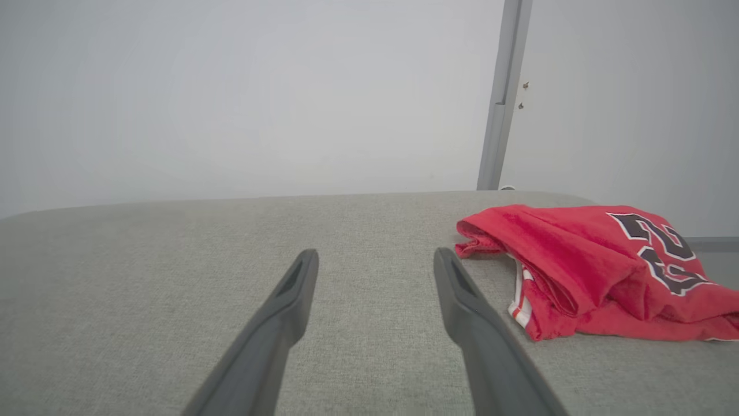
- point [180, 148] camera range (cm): 60
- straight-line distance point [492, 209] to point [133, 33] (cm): 65
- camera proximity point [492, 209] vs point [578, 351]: point [578, 351]
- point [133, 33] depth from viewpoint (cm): 48
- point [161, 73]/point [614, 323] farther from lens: point [161, 73]
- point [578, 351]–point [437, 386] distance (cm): 11
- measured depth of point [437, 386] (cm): 20
